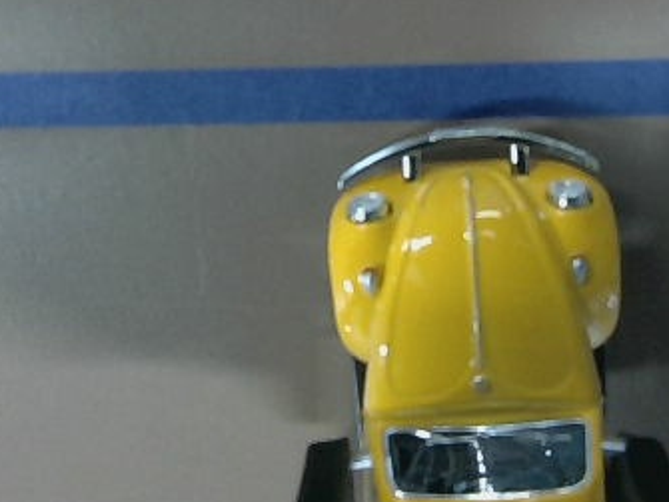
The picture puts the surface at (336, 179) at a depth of 17 cm.
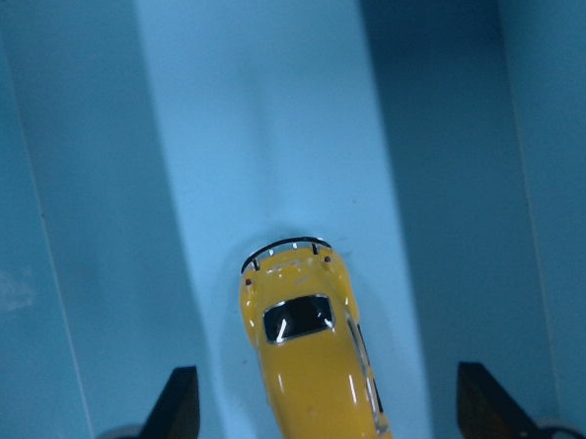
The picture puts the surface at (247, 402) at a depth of 22 cm.
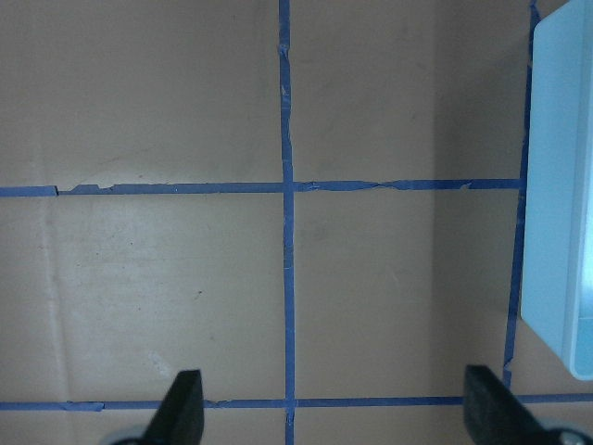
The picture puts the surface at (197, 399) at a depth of 14 cm.
